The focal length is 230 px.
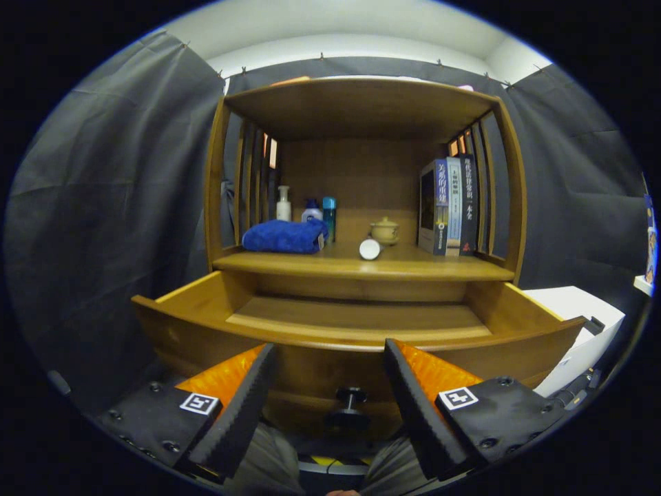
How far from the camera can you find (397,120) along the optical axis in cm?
50.6

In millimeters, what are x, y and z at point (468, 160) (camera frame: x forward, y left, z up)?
(419, -322, 238)

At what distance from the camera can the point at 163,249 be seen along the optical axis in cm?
76.3

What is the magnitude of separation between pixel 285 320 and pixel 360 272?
0.597 ft

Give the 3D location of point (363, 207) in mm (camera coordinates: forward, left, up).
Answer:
(669, -99, 140)

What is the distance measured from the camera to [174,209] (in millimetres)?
791

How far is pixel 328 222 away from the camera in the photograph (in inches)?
25.01

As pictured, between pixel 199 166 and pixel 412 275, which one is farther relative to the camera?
pixel 199 166

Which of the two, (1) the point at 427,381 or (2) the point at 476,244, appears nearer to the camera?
(1) the point at 427,381

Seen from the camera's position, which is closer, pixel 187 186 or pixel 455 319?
pixel 455 319

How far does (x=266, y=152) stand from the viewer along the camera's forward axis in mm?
605

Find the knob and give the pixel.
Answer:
(350, 397)

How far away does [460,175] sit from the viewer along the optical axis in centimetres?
42.9

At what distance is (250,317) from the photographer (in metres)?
0.402

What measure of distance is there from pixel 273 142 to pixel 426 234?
0.562 metres

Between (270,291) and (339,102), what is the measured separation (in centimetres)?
55.6

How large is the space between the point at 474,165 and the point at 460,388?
536 mm

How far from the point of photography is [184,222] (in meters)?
0.844

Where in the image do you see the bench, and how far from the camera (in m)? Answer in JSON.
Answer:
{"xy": [358, 264], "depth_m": 0.384}
